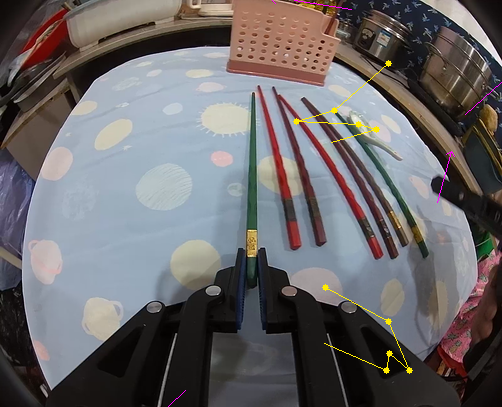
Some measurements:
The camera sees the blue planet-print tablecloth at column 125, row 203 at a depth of 13.6 centimetres.
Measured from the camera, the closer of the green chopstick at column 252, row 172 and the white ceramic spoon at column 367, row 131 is the green chopstick.
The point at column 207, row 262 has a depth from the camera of 12.5 centimetres.
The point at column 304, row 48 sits 23.8 centimetres from the camera.
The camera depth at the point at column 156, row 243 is 12.5 centimetres.
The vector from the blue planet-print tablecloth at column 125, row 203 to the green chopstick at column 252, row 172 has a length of 11.3 centimetres.
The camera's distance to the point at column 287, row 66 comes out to 26.9 centimetres.
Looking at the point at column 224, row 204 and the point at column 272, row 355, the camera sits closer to the point at column 272, row 355.
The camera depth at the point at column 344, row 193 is 17.1 centimetres.
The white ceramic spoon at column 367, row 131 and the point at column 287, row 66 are 17.4 centimetres apart.
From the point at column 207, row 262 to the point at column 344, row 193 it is 13.8 centimetres.
